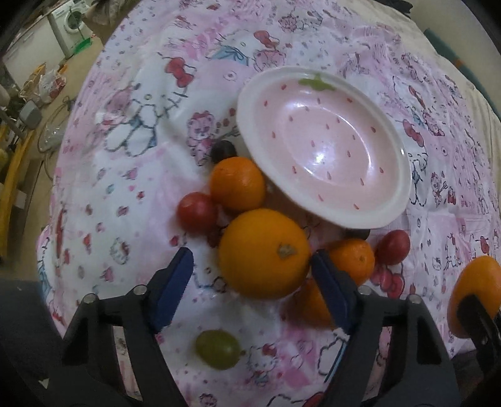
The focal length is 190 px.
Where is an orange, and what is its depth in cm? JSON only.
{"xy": [263, 253], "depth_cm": 10.2}
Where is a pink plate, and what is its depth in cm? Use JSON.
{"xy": [315, 135], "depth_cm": 18.6}
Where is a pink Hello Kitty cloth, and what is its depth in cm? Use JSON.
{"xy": [157, 99], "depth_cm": 15.5}
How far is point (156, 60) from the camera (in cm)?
15.8
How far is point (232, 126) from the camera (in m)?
0.17
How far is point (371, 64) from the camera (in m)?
0.25
